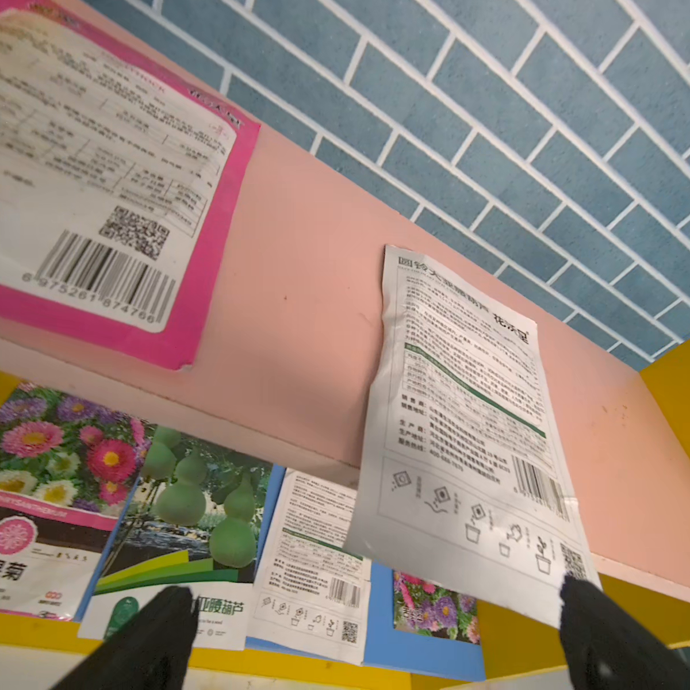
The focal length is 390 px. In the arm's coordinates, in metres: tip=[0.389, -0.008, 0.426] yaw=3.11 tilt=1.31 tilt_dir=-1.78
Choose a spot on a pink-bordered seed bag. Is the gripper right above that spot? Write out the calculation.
Pink-bordered seed bag: pixel (15, 167)
Where the gripper would land: (351, 602)
Offset right in the picture ≈ -0.126 m
Offset up in the picture ≈ 0.096 m
Picture right, in the arm's axes = (cos(yaw), sin(yaw)) = (cos(3.11), sin(3.11)) = (-1.000, 0.032)
Picture up, in the arm's axes = (-sin(yaw), cos(yaw)) = (-0.032, -1.000)
Move = offset right × picture right + offset up × picture up = -0.126 × (-1.000, 0.032) + 0.096 × (-0.032, -1.000) = (0.123, -0.100) m
New position = tip + move = (0.389, -0.008) + (0.123, -0.100) = (0.512, -0.108) m
Distance to move = √(0.123² + (-0.100)²) = 0.159 m
Lined up (within 0.02 m)? 0.159 ≥ 0.02, so no
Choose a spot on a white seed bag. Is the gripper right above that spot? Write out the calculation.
White seed bag: pixel (464, 417)
Where the gripper would land: (351, 602)
Offset right in the picture ≈ 0.047 m
Offset up in the picture ≈ 0.071 m
Picture right, in the arm's axes = (cos(yaw), sin(yaw)) = (cos(3.11), sin(3.11)) = (-1.000, 0.032)
Picture up, in the arm's axes = (-sin(yaw), cos(yaw)) = (-0.032, -1.000)
Move = offset right × picture right + offset up × picture up = 0.047 × (-1.000, 0.032) + 0.071 × (-0.032, -1.000) = (-0.049, -0.069) m
New position = tip + move = (0.389, -0.008) + (-0.049, -0.069) = (0.340, -0.077) m
Distance to move = √((-0.049)² + (-0.069)²) = 0.085 m
Lined up (within 0.02 m)? 0.085 ≥ 0.02, so no
